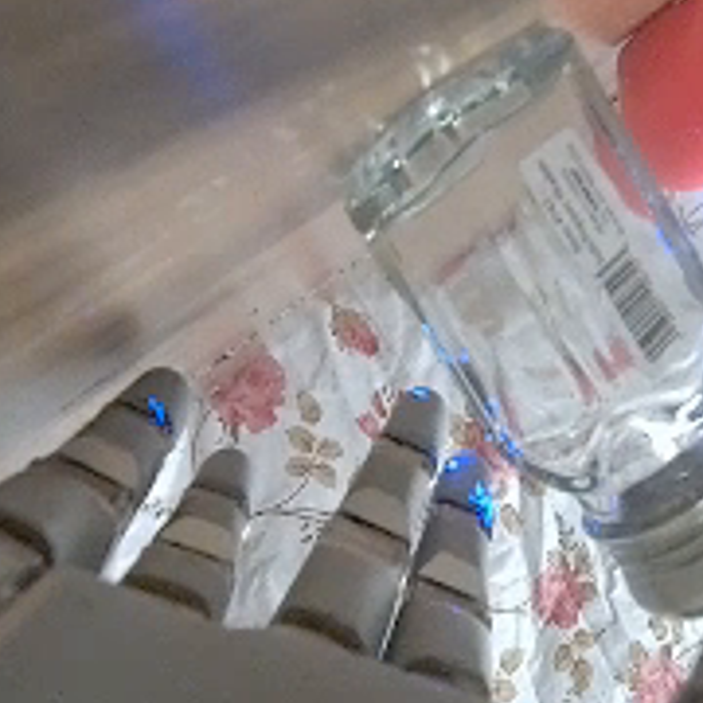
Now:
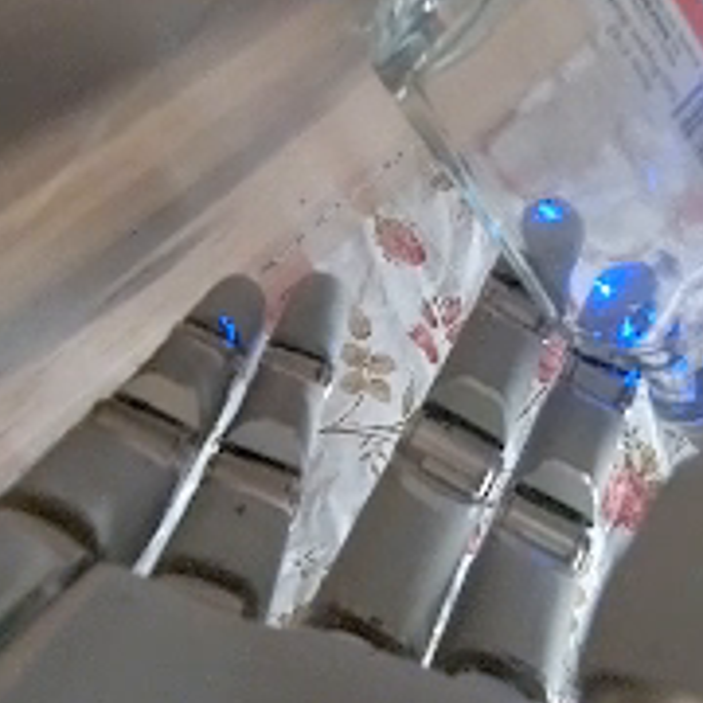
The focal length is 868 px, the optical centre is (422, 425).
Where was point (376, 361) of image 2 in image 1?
[324, 446]
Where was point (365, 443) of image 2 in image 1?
[305, 525]
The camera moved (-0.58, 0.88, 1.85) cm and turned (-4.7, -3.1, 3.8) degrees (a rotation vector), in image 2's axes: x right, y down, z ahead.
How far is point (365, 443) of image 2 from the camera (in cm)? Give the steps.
Match in image 1: (305, 525)
Lens distortion: small, but non-square pixels can throw off triangulation
Estimated depth ≈ 65.1 cm
